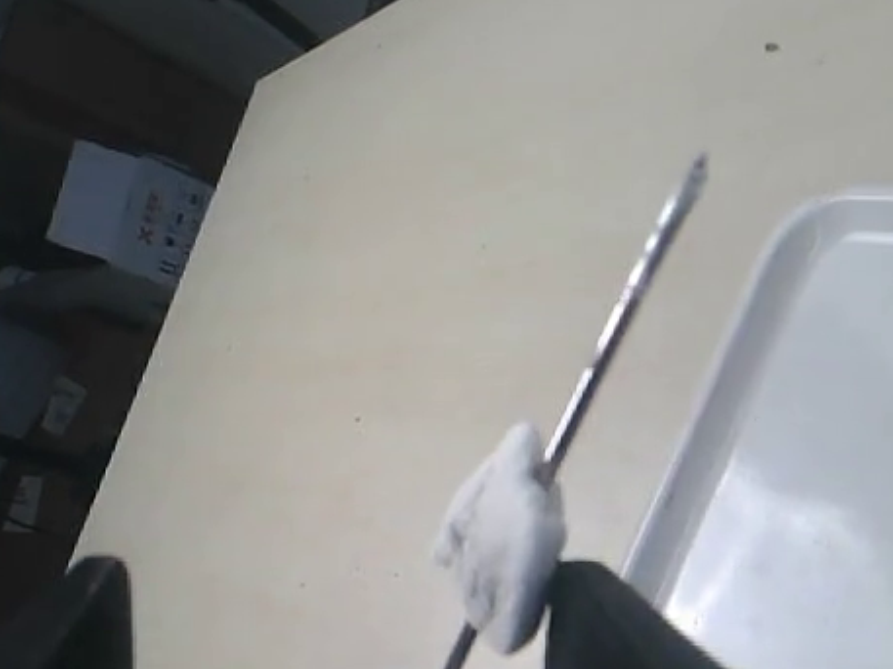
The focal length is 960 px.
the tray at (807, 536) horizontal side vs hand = Right.
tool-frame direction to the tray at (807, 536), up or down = Down.
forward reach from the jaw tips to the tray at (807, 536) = 18.9 centimetres.
